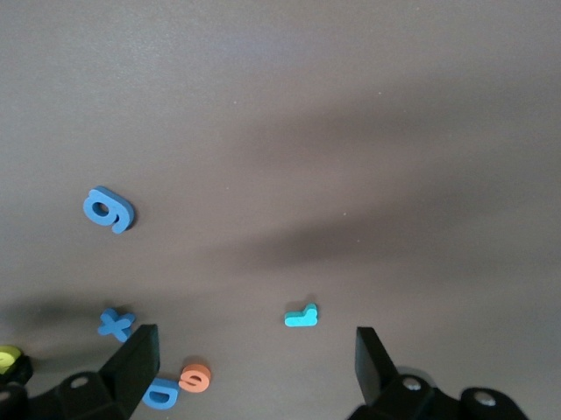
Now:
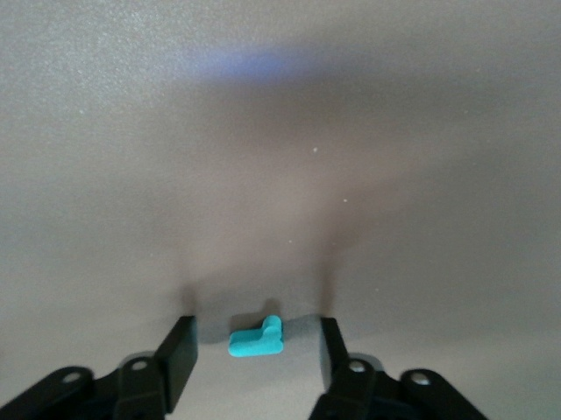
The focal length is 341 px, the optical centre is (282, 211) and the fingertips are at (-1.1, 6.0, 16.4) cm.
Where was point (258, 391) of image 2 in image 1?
[298, 349]
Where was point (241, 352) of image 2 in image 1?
[291, 323]
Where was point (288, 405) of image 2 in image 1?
[316, 360]
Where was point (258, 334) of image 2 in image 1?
[302, 313]
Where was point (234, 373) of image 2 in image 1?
[286, 336]
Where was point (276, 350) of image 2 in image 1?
[312, 323]
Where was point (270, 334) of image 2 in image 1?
[310, 313]
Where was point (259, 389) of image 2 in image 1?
[299, 348]
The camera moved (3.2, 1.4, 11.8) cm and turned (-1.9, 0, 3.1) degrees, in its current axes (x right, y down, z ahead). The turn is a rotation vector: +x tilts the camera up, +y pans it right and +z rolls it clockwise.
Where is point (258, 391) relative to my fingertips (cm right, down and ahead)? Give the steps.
Same point in image 1: (298, 349)
Lens distortion: small
Without the rotation = (298, 349) rotated by (1.9, 0, -3.1) degrees = (305, 335)
Parallax in y = 335 - 391 = -56 px
Pixels from centre = 335 - 211 = 124 px
Depth = (focal length · move down - pixels from centre · move ahead) / parallax = (341 · 1.4 - 124 · 11.8) / (-56) = (477.4 - 1463.2) / (-56) = -985.8 / (-56) = 17.6 cm
Right of the camera = (x - centre x) · depth / focal length = (258 - 282) · 17.6 / 341 = -1.2 cm
Down from the camera = (y - centre y) · depth / focal length = (391 - 211) · 17.6 / 341 = 9.3 cm
Offset = (right, down, depth) - fingertips = (-1.2, 9.3, 17.6) - (-1.1, 6.0, 16.4) = (-0.1, 3.3, 1.2) cm
Would closing now pinch that exact spot? no
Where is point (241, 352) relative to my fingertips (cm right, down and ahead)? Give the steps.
Same point in image 1: (291, 323)
Lens distortion: small
Without the rotation = (291, 323) rotated by (1.9, 0, -3.1) degrees = (297, 310)
Parallax in x = 297 - 241 = 56 px
Pixels from centre = 297 - 282 = 15 px
Depth = (focal length · move right - pixels from centre · move ahead) / parallax = (341 · 3.2 - 15 · 11.8) / 56 = (1091.2 - 177) / 56 = 914.2 / 56 = 16.3 cm
Right of the camera = (x - centre x) · depth / focal length = (241 - 282) · 16.3 / 341 = -2.0 cm
Down from the camera = (y - centre y) · depth / focal length = (352 - 211) · 16.3 / 341 = 6.7 cm
Offset = (right, down, depth) - fingertips = (-2.0, 6.7, 16.3) - (-1.1, 6.0, 16.4) = (-0.9, 0.7, -0.1) cm
Would closing now pinch that exact spot? yes
